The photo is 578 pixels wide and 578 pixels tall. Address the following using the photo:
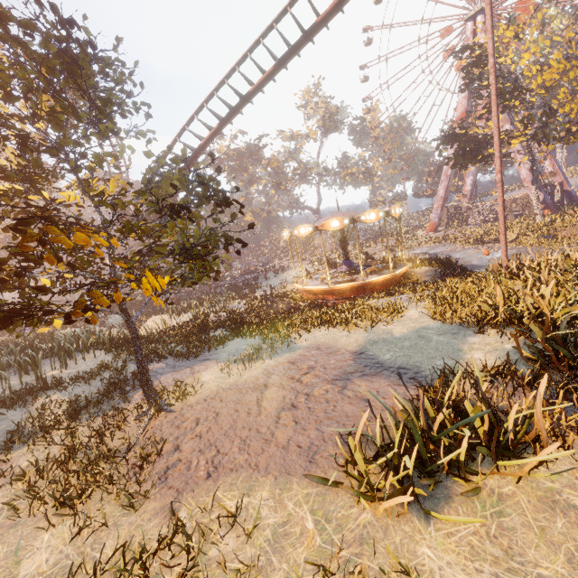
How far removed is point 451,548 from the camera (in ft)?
10.2

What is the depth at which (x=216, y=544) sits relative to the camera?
3531 millimetres

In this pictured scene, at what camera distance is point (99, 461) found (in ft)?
17.0

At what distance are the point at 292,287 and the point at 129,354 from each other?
54.0ft

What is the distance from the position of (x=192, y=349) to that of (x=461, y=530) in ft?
30.6

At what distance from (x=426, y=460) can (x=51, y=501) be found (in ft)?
19.1

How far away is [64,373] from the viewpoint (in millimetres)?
10625

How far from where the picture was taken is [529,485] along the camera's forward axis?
361 cm

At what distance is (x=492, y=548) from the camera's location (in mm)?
3045

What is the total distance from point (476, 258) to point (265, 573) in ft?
89.7

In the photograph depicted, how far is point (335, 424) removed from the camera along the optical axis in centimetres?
542

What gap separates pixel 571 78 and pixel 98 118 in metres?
32.0

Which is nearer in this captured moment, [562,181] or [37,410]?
[37,410]

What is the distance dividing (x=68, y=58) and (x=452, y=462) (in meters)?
8.41

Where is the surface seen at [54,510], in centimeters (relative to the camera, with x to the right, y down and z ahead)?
(-364, 345, 449)

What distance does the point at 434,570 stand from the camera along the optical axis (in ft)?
9.70

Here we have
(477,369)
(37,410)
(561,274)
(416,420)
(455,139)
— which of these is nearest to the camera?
(416,420)

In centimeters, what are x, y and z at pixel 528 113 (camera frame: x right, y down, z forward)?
(1895, -1388, 2284)

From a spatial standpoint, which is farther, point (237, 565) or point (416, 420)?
point (416, 420)

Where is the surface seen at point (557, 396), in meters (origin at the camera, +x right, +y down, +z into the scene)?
(4.44, 1.77, 4.77)

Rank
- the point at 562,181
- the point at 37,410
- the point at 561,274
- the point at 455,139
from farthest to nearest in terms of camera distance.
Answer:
1. the point at 562,181
2. the point at 455,139
3. the point at 561,274
4. the point at 37,410

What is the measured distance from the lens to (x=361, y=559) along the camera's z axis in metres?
3.18

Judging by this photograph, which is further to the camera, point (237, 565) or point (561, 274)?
point (561, 274)
